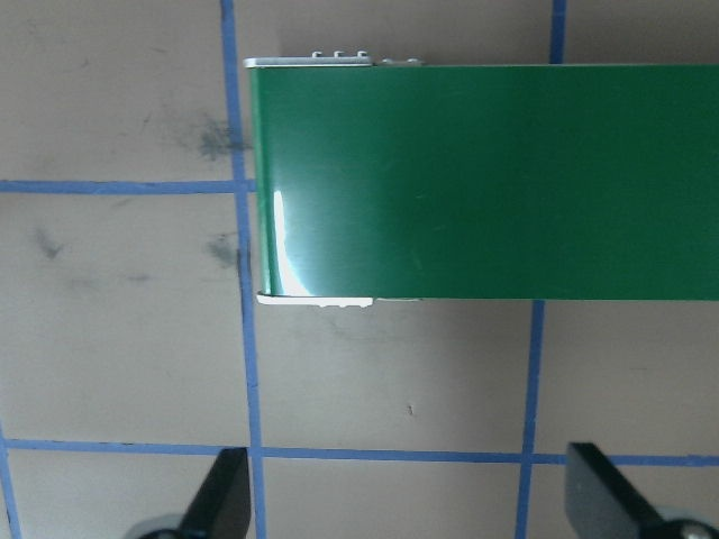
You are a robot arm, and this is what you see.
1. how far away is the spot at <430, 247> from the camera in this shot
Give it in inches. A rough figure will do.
14 in
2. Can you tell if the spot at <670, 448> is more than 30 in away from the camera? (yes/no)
no
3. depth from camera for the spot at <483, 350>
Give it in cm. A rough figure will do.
44 cm
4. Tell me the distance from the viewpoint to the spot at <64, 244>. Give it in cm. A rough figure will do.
43 cm
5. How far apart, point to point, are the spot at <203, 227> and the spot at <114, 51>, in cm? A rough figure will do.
15 cm
